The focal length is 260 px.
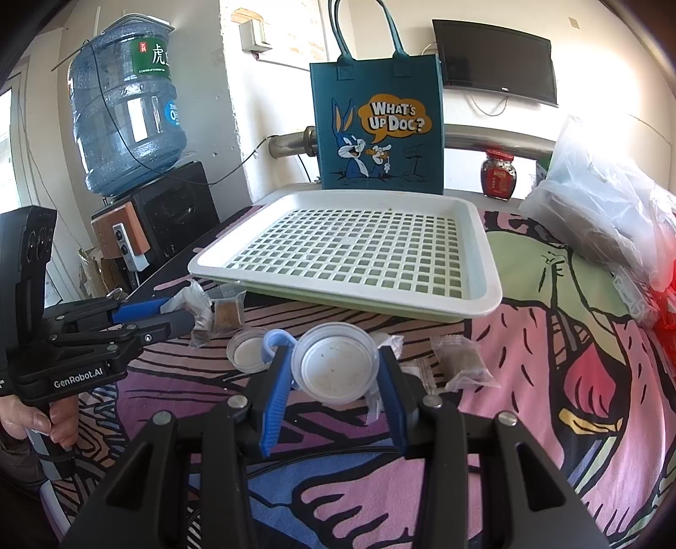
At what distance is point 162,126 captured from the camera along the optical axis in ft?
1.20

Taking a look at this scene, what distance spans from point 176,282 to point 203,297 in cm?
17.3

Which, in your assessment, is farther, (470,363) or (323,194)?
(323,194)

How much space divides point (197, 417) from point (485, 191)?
0.59m

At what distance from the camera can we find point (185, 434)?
61 mm

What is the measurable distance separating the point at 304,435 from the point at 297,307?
0.413ft

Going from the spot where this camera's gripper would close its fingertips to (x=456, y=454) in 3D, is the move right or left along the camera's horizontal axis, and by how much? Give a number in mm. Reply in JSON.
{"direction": "right", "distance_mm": 30}

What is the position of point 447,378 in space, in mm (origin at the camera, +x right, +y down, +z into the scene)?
(76, 63, 156)

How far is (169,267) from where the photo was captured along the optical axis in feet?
1.13

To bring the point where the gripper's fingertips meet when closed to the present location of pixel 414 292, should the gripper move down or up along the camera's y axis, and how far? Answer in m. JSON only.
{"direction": "up", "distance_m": 0.031}

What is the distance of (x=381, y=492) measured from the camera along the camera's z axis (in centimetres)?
10.5

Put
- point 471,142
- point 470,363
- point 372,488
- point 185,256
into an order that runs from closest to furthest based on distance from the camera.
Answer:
point 372,488 < point 470,363 < point 185,256 < point 471,142

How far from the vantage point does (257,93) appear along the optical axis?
19.65 inches

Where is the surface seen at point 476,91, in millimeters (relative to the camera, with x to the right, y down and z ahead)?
(794, -1090, 985)

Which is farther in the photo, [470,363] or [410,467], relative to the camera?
[470,363]

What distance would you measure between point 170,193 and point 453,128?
24.56 inches

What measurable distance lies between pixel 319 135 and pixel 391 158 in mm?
154

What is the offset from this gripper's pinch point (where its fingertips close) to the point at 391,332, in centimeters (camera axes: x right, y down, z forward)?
(4.4, 0.2, 7.3)

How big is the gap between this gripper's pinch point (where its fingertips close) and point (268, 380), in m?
0.05

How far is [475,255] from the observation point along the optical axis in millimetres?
226

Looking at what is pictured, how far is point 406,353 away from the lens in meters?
0.18

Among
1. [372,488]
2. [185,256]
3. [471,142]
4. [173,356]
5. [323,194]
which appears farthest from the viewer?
[471,142]

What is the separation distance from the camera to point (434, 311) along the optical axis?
0.565ft

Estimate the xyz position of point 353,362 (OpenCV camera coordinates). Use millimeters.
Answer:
(9, 38, 123)

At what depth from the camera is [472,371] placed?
142 millimetres

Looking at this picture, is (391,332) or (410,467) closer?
(410,467)

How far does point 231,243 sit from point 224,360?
177mm
